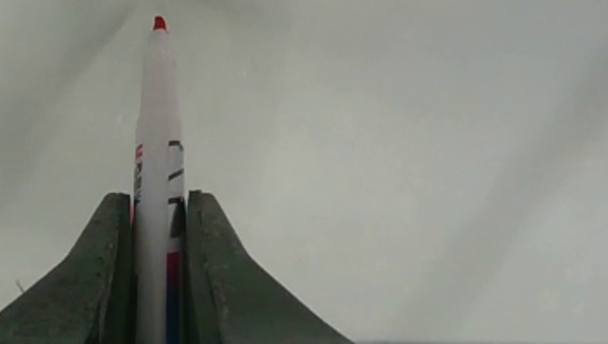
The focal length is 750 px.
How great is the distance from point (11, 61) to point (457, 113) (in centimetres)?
12.8

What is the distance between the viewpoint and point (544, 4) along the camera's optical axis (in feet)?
0.666

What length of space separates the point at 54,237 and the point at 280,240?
0.251 feet

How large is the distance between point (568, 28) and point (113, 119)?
4.97 inches

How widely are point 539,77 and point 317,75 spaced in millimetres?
60

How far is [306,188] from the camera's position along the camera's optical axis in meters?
0.240

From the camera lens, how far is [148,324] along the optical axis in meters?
0.108

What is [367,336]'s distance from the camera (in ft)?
0.954

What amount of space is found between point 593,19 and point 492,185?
59 millimetres

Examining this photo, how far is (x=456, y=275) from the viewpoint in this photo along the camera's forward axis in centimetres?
27.0

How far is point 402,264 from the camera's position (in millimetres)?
265

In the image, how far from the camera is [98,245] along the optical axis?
0.111 m

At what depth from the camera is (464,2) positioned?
20.1cm

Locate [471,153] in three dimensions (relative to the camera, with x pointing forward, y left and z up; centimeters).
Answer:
(23.5, -4.8, 0.6)

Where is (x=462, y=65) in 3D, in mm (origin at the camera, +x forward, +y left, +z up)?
(214, -42, 29)

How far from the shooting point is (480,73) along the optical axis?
0.216 meters

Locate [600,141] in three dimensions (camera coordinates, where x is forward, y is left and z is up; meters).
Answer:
(0.234, -0.083, 0.009)

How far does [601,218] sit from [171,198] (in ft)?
0.557
